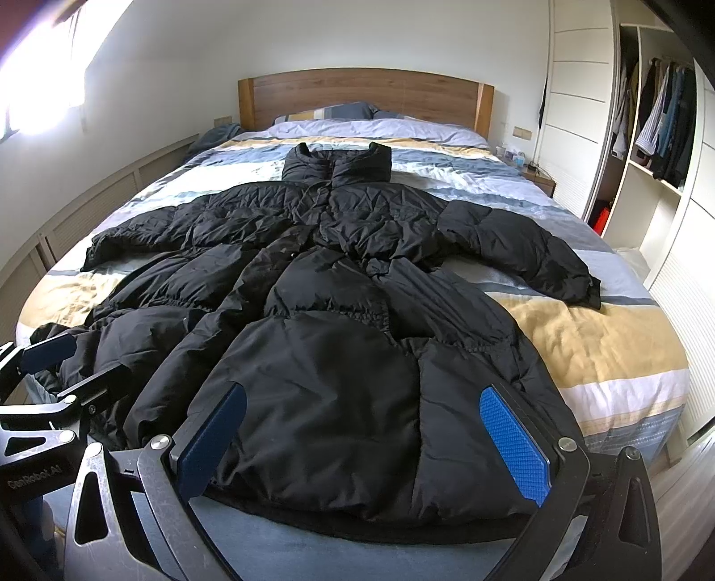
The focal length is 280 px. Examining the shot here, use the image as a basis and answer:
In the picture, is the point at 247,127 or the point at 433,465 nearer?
the point at 433,465

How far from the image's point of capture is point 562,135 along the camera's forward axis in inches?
50.54

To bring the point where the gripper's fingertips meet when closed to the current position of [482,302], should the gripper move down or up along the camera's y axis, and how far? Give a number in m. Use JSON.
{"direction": "up", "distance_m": 0.040}

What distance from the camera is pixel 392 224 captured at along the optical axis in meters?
0.40

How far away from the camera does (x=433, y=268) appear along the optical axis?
1.183 ft

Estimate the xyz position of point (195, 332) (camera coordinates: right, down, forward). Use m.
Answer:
(-0.154, 0.025, 0.219)

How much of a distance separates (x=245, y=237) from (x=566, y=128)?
2.12 meters

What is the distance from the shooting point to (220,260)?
0.33m

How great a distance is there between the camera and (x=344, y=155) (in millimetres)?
771

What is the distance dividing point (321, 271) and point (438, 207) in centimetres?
33.6

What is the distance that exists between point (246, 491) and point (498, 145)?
7.687 feet

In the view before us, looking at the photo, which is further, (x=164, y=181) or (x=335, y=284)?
(x=164, y=181)

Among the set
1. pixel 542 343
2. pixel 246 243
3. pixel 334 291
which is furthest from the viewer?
pixel 246 243

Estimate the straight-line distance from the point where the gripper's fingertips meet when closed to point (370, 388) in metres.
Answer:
0.06

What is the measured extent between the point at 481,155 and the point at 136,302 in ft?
5.01

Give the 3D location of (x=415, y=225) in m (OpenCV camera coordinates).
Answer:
(0.077, -0.117, 0.391)

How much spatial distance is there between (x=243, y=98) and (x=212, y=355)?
2.12m

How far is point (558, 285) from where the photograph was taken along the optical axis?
381 mm

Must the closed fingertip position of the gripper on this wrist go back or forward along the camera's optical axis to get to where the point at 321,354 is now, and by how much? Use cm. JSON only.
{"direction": "forward", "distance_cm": 6.8}

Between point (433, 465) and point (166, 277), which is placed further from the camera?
point (166, 277)

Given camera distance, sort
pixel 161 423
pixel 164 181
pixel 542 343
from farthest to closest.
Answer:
1. pixel 164 181
2. pixel 542 343
3. pixel 161 423

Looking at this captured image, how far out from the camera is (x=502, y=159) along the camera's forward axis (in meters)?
1.60

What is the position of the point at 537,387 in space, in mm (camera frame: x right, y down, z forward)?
(155, 73, 202)

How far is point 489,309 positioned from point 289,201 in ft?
1.48

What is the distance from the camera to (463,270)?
421mm

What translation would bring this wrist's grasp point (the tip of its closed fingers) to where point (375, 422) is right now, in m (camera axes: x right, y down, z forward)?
(0.006, 0.037, 0.034)

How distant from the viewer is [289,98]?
4.893ft
